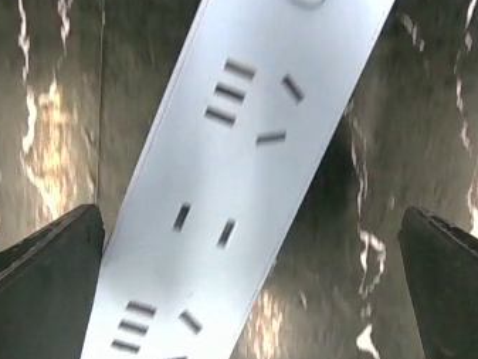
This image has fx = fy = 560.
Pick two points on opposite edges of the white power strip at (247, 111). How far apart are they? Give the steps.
True size ~ 3.9 cm
Edge pixels: (170, 80), (327, 143)
Apparent size = sqrt((327 - 170)**2 + (143 - 80)**2) = 169 px
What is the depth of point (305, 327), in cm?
18.6
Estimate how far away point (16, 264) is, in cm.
10.2
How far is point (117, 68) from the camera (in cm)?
16.8
